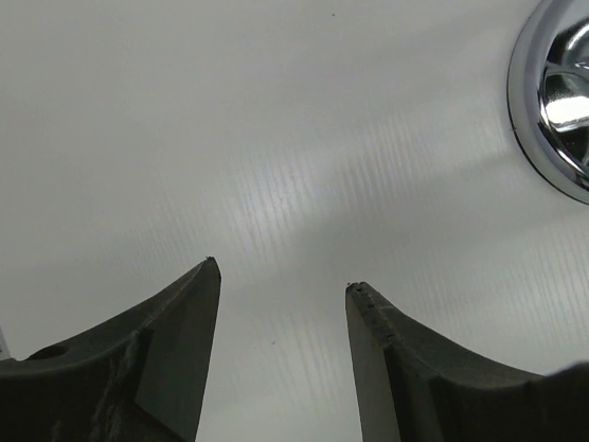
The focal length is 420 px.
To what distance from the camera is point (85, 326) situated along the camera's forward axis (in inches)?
11.19

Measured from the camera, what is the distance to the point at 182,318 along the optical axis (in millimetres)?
107

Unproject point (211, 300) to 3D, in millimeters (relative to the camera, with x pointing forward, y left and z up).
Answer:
(138, 28, -27)

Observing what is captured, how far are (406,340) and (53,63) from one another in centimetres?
29.2

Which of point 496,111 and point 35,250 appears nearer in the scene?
point 496,111

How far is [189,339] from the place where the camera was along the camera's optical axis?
11.1cm

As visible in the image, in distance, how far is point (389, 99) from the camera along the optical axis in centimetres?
25.5

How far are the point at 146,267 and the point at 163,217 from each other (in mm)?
36

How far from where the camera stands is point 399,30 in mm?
252

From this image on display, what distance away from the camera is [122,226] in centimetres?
27.7

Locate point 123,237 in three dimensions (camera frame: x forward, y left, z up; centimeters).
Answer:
(27.8, 11.5, -1.1)

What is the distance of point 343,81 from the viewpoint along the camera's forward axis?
25.7 cm

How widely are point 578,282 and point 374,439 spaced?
0.218 m

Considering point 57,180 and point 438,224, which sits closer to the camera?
point 438,224

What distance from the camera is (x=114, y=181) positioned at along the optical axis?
276mm

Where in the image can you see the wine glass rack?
(579, 96)

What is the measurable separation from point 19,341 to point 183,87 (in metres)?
0.214

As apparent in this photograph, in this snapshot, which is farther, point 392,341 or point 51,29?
point 51,29
